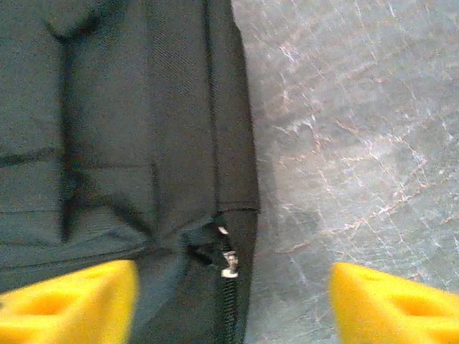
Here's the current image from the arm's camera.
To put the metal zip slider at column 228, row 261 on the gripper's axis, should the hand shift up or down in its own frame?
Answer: down
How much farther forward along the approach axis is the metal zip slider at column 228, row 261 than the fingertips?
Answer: about 33 millimeters
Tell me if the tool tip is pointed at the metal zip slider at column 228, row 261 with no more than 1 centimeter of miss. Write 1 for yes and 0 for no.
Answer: 0
